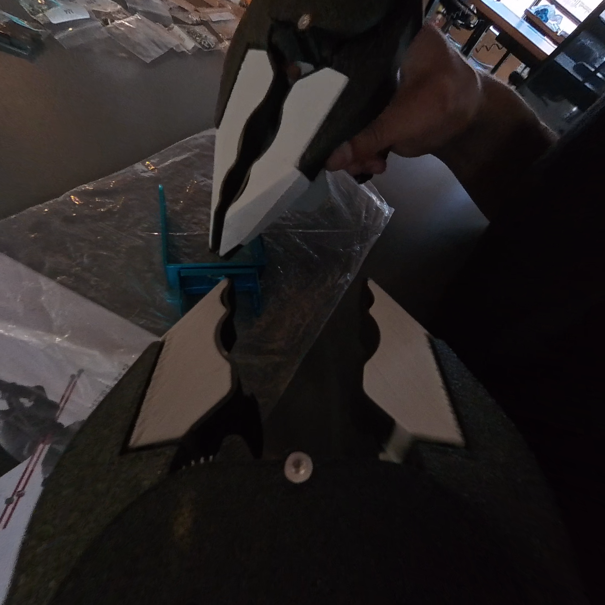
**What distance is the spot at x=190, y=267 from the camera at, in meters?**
Depth: 0.138 meters.

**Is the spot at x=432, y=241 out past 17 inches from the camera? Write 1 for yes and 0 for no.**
0

